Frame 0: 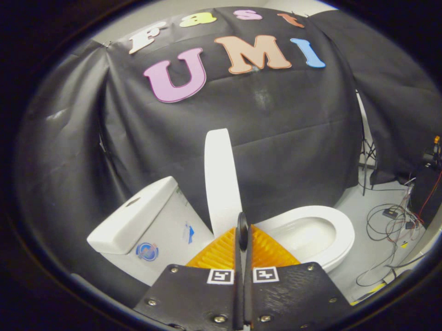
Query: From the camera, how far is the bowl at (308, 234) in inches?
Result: It's roughly 16.6 inches from the lens.
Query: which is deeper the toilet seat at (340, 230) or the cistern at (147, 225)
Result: Looks like the toilet seat.
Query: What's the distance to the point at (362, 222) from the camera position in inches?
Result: Roughly 22.0 inches from the viewpoint.
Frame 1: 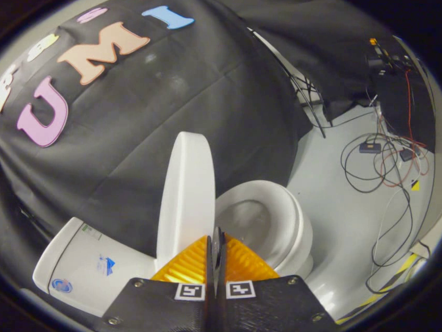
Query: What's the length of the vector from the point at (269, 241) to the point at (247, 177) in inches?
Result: They're about 21.1 inches apart.
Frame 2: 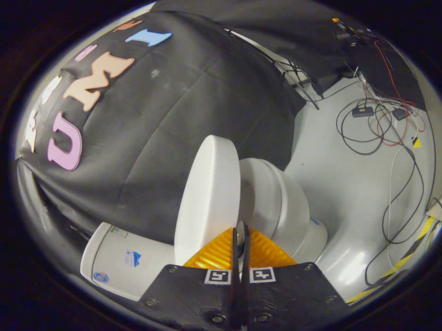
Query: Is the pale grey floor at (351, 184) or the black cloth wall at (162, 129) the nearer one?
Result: The pale grey floor, it seems.
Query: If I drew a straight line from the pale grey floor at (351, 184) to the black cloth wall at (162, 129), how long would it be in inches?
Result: About 32.9 inches.
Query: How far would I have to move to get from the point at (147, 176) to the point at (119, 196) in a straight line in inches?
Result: Looks like 8.6 inches.
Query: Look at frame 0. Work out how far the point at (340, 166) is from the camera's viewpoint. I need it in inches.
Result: The point at (340, 166) sits about 28.3 inches away.
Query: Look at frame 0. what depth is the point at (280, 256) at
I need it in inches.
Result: Close to 3.1 inches.
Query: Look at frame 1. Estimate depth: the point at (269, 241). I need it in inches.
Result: Approximately 11.2 inches.
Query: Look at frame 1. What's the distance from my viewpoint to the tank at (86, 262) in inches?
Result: Close to 9.5 inches.
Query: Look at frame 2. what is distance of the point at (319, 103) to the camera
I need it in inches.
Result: The point at (319, 103) sits about 30.9 inches away.
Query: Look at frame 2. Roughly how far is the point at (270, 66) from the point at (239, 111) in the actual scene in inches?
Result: It's about 18.0 inches.
